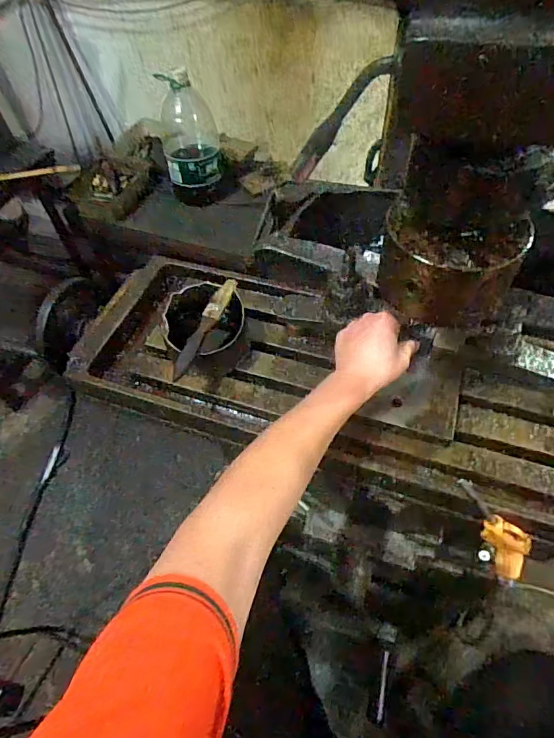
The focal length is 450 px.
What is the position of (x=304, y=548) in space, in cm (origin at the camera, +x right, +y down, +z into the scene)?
(3.7, 24.6, 61.1)

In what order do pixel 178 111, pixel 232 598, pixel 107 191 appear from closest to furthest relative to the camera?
pixel 232 598 → pixel 178 111 → pixel 107 191

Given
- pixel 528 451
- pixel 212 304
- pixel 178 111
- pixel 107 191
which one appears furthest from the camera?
pixel 107 191

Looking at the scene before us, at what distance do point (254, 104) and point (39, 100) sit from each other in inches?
35.39

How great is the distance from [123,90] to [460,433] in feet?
6.561

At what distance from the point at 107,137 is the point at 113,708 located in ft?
7.220

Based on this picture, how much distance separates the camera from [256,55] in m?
1.488

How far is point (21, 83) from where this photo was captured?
5.714ft

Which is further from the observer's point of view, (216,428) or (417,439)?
(216,428)

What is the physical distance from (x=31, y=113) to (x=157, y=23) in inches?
25.87

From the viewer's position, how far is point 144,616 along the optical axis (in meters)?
0.239

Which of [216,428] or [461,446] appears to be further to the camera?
[216,428]

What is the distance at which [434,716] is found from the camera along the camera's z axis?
545 millimetres

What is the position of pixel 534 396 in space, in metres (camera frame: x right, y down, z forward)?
(0.294, 0.031, 0.509)

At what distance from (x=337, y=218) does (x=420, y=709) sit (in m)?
0.702

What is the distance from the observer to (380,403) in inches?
19.44

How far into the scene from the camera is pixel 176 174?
139.6 centimetres

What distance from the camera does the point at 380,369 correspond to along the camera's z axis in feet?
1.474

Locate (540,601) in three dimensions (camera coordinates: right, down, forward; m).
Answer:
(0.594, 0.524, 1.005)

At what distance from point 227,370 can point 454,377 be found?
0.266 m

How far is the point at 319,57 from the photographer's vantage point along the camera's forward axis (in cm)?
140.4

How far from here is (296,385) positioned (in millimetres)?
556

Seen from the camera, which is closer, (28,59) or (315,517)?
(315,517)
